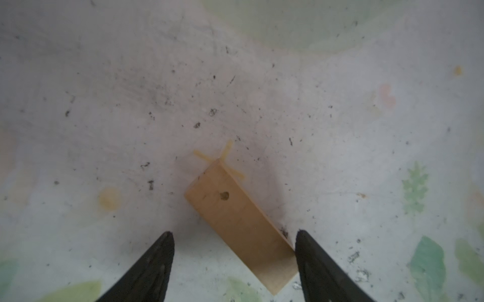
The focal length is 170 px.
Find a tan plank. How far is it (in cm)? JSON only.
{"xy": [215, 195], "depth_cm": 8.8}
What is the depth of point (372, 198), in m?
0.117
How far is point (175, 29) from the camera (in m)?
0.094
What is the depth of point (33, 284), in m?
0.093
